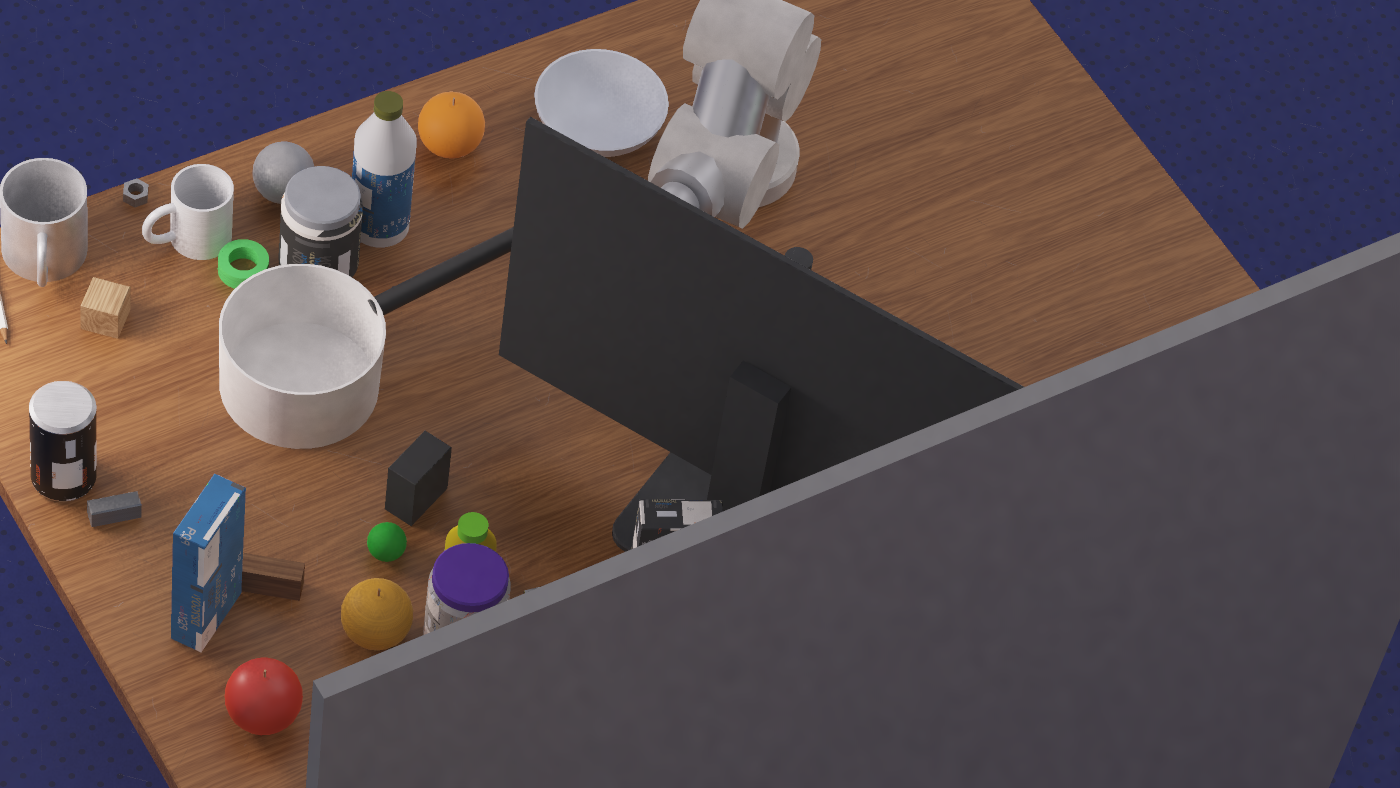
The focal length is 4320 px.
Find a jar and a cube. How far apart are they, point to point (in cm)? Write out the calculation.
Jar: pixel (321, 220), depth ~ 446.2 cm
Cube: pixel (105, 307), depth ~ 445.6 cm
Gap across the image ~ 24.0 cm
Depth gap = 446.2 - 445.6 = 0.6 cm
Straight-line distance = sqrt(gap across the image**2 + depth gap**2) = sqrt(24.0**2 + 0.6**2) = 24.0 cm
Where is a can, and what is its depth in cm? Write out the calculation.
Pixel: (63, 440)
Edges: (30, 441), (95, 440)
Span in pixels = sqrt((95 - 30)**2 + (441 - 440)**2) = 65 px
Real span ~ 6.4 cm
Distance = focal length * real span / span in pixels = 4320 * 6.4 / 65 = 425.4 cm
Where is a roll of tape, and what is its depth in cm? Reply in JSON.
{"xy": [241, 252], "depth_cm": 455.8}
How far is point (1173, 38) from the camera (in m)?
5.782
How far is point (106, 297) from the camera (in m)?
4.464
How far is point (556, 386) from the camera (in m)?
4.406
